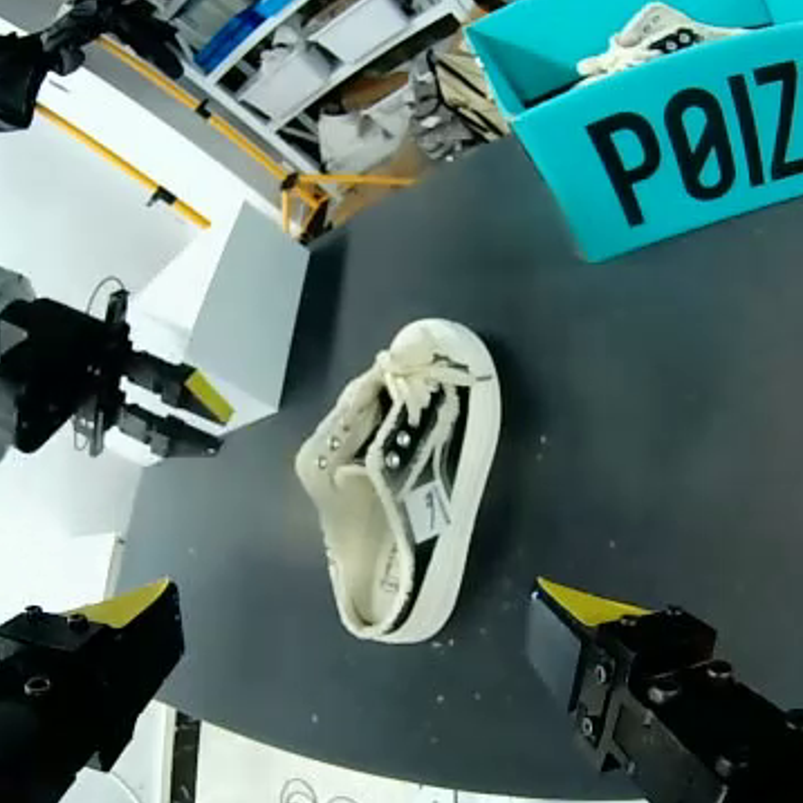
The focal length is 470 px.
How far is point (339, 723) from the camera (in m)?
0.330
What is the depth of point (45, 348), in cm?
25.0
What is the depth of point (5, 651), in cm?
6.2
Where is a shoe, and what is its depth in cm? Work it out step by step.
Pixel: (407, 478)
Opposite edges: (349, 631), (431, 318)
Size in pixels = √((431 − 349)² + (631 − 318)²) = 324 px
True size ≈ 24.5 cm
Depth = focal length × true size / size in pixels = 470 × 24.5 / 324 = 35.5 cm
